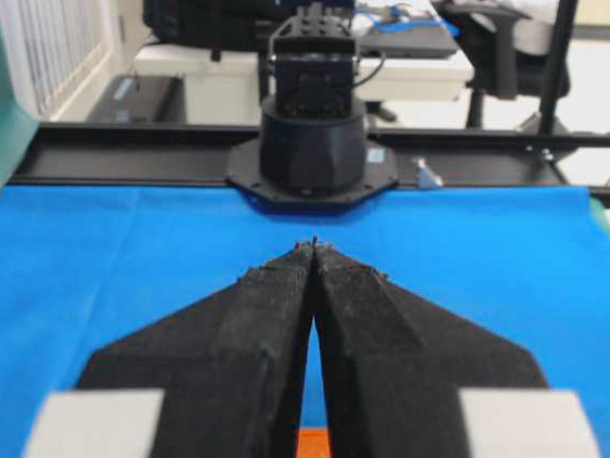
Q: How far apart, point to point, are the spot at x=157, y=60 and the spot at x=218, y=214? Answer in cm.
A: ~80.3 centimetres
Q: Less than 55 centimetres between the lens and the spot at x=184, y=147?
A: No
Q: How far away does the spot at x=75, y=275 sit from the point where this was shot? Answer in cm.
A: ~68.6 centimetres
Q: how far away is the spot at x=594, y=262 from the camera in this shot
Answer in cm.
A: ~71.2 centimetres
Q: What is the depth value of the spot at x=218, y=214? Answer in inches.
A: ~31.4 inches
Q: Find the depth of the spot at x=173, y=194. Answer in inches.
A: ~32.9 inches
